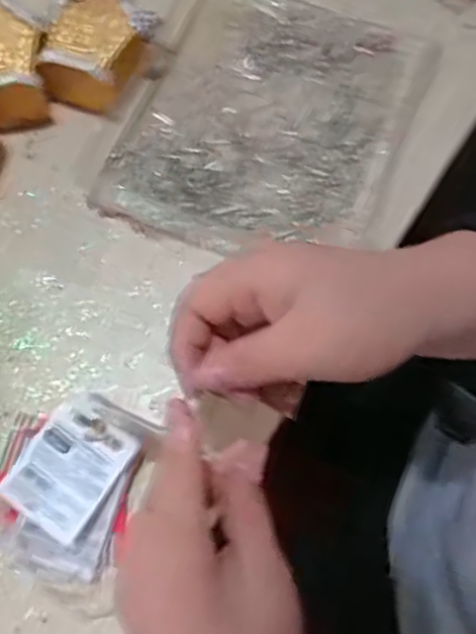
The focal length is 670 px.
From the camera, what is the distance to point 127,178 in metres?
0.406

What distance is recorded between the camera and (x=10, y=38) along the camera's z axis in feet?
1.265

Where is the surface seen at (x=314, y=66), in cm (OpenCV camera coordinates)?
(5.0, -17.1, 44.0)

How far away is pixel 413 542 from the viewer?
0.430 metres

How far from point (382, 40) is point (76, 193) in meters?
0.235

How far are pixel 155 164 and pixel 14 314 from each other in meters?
0.126

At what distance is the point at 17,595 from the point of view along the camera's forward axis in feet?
1.115

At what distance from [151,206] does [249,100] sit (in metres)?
0.101

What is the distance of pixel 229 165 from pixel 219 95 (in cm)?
5.6

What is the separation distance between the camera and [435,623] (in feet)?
1.321

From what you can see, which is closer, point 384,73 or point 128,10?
point 128,10

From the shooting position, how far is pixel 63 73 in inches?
15.12

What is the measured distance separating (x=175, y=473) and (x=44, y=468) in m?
0.099

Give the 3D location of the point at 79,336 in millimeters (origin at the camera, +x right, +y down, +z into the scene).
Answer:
(-92, 9, 380)

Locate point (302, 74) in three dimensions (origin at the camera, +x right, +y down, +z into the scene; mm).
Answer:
(42, -166, 439)

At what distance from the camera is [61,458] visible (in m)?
0.333

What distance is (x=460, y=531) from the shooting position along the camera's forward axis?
405 mm

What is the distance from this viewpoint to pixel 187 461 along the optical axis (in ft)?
0.875

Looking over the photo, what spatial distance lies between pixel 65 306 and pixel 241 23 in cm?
23.4
